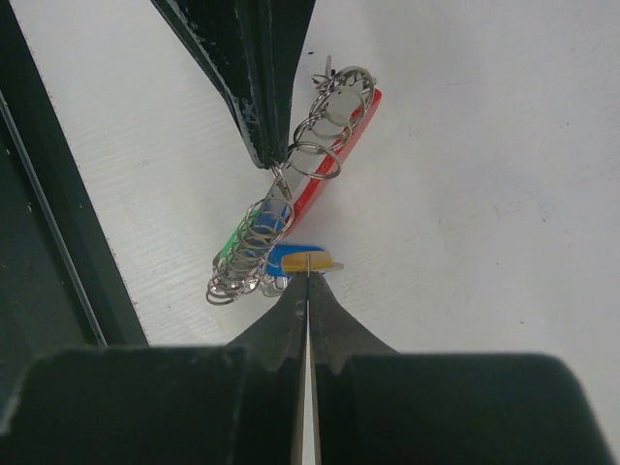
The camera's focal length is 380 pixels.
viewer distance to the point at (483,95) - 26.9 cm
more distant of the point at (274,15) / the point at (201,216) - the point at (201,216)
depth at the point at (169,46) - 25.5 cm
estimated depth of the point at (215,91) - 25.8 cm
the point at (163,205) distance from viewpoint - 25.9 cm
the point at (483,95) ↔ the point at (163,205) distance - 24.0 cm
